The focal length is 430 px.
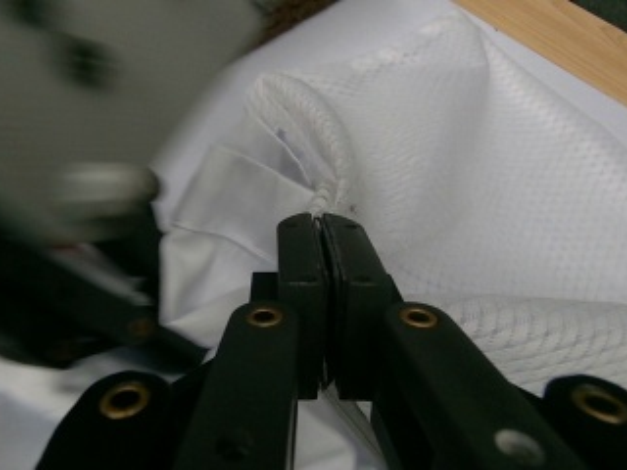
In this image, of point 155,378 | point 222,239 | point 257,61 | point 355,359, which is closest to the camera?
point 155,378

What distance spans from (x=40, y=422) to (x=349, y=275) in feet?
0.689

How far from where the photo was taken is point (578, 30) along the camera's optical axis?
1.107 feet

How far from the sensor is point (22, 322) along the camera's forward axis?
97 mm

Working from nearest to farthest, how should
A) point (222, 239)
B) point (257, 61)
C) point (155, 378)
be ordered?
1. point (155, 378)
2. point (222, 239)
3. point (257, 61)

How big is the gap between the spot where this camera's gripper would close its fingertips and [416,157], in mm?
180

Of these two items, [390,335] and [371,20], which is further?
[371,20]

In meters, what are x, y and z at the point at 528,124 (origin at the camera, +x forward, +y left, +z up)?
(0.290, -0.140, 0.073)

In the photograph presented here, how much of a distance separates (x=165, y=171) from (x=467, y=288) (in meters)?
0.197

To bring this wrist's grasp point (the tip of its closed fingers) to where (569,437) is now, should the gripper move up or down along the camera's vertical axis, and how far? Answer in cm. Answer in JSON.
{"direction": "down", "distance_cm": 2.0}

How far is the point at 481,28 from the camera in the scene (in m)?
0.327

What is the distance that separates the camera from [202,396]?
5.4 cm

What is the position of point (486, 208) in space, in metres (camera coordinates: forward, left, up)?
(0.270, -0.106, 0.016)

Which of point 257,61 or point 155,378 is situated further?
point 257,61

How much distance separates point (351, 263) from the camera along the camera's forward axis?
0.086 m

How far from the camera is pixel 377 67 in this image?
0.995ft

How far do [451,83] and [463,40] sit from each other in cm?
4.1

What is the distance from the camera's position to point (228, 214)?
0.228m

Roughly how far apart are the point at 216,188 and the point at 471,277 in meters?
0.153

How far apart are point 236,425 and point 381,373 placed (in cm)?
3.4

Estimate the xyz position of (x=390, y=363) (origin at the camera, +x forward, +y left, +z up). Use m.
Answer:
(0.070, -0.012, -0.021)

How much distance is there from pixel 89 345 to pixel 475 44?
0.317 metres

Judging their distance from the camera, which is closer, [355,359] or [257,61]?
[355,359]

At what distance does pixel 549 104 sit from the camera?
291mm

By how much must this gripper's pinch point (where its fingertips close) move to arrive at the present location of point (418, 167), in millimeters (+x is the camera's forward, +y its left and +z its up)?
(157, -65, 48)

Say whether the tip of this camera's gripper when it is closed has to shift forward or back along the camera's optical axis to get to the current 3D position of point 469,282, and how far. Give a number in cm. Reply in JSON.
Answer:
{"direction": "forward", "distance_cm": 13.6}

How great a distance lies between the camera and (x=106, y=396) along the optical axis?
0.057 metres
